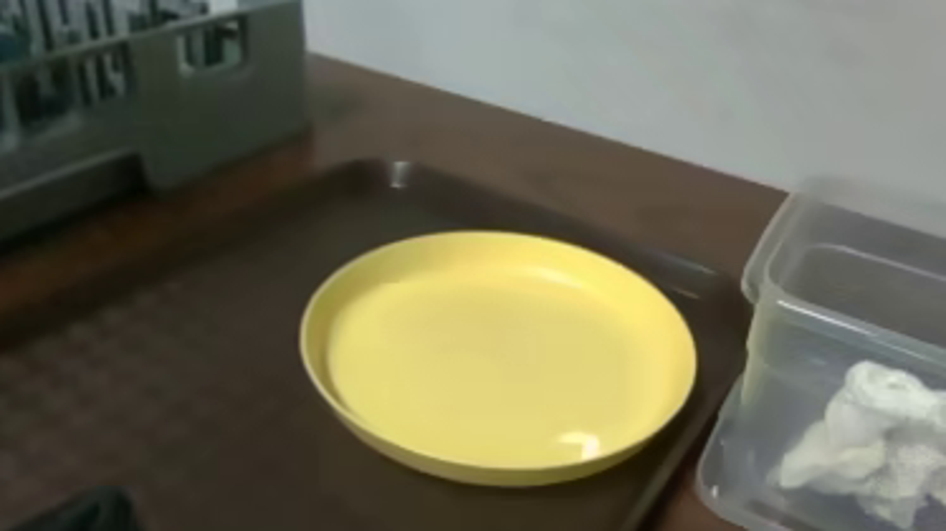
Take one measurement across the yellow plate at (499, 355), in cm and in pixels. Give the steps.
Physical size ≈ 18.1 cm
Edge pixels: (304, 359), (694, 359)
Apparent size = 694 − 304 = 390 px
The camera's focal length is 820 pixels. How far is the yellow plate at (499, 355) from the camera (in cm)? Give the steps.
Distance from the camera = focal length × physical size / apparent size = 820 × 18.1 / 390 = 38.1 cm
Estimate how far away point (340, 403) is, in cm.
35.9
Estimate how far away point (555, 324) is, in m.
0.425
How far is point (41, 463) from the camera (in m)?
0.318
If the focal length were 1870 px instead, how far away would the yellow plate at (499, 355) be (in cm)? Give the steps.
Distance from the camera = focal length × physical size / apparent size = 1870 × 18.1 / 390 = 86.8 cm
